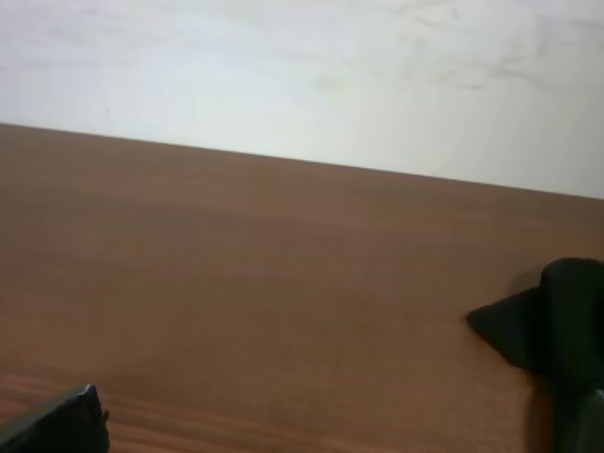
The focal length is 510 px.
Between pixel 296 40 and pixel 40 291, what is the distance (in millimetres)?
358

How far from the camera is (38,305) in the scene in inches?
14.85

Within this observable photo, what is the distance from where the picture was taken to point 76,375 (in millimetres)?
321

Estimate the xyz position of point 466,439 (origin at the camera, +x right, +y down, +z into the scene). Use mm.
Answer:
(95, 123, 288)

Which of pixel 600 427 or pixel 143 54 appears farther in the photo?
pixel 143 54

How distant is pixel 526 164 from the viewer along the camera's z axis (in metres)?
0.580

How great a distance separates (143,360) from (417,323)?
19.2 cm

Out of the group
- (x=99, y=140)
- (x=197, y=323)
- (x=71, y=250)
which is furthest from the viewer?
(x=99, y=140)

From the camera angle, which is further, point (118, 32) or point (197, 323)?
point (118, 32)

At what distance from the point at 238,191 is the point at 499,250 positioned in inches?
10.74

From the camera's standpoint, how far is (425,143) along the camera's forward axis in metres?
0.590

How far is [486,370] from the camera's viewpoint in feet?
1.101

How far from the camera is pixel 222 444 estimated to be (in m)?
0.282

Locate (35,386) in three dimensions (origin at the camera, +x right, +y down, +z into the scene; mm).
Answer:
(-157, 94, 313)

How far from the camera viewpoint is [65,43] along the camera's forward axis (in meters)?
0.607

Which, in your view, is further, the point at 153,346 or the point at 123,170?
the point at 123,170

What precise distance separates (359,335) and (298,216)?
0.176 metres

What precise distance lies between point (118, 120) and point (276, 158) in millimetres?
198

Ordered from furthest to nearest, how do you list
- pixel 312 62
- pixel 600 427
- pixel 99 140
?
pixel 99 140, pixel 312 62, pixel 600 427

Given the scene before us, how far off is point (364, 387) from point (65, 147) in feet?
1.567

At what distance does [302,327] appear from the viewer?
0.368 m

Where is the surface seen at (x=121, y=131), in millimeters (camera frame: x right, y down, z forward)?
(-220, -117, 648)

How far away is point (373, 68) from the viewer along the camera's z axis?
56.2 cm
